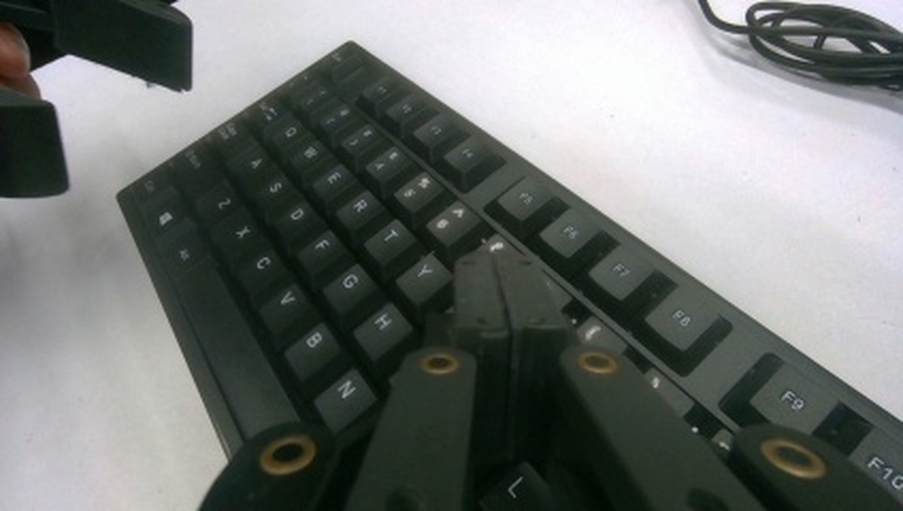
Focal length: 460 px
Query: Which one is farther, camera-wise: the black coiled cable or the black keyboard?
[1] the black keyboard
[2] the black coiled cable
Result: 2
